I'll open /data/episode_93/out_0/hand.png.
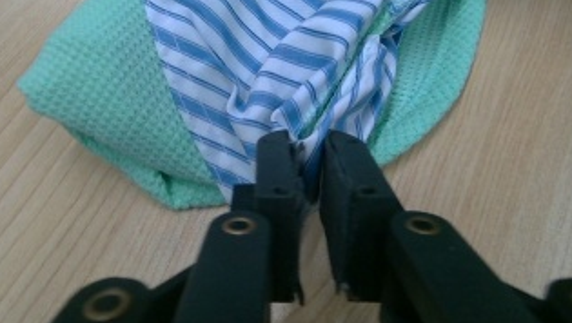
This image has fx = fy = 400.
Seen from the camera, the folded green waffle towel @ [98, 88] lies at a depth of 0.108 meters.
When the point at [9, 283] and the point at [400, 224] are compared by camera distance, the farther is the point at [9, 283].
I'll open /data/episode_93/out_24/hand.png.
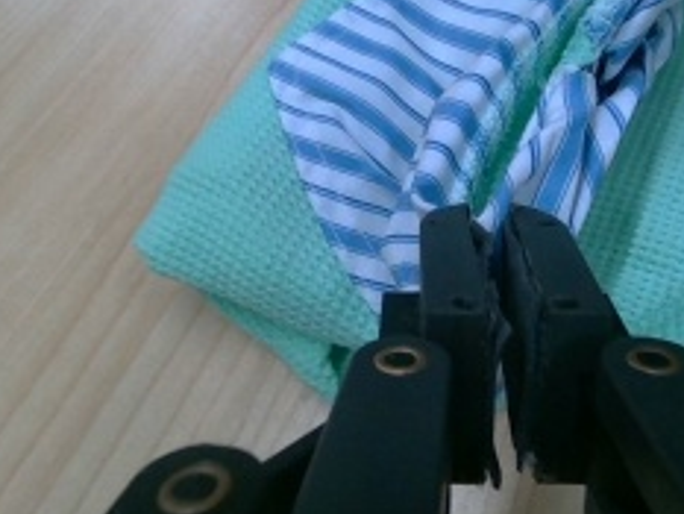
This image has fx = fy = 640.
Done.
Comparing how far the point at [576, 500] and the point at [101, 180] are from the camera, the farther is the point at [101, 180].
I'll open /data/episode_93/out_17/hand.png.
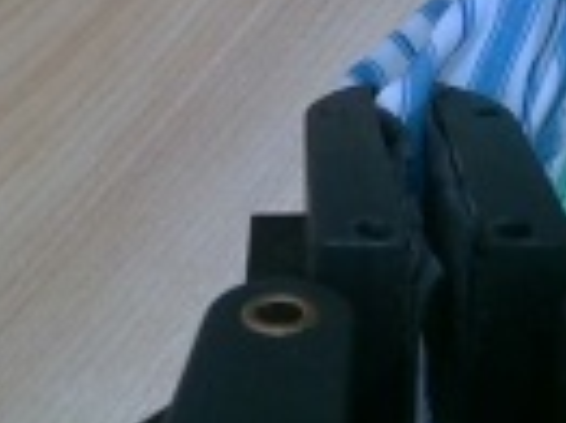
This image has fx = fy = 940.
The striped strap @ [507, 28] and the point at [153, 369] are 0.114 meters apart.
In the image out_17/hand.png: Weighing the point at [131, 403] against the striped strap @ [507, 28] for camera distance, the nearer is the striped strap @ [507, 28].
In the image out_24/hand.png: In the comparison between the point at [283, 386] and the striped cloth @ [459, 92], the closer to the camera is the striped cloth @ [459, 92].
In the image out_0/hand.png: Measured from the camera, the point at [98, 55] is 0.113 meters away.
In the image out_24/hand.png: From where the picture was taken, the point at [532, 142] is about 0.111 meters away.
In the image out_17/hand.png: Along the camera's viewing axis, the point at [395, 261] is 0.076 meters out.
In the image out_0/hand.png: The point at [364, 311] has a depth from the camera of 0.114 meters.
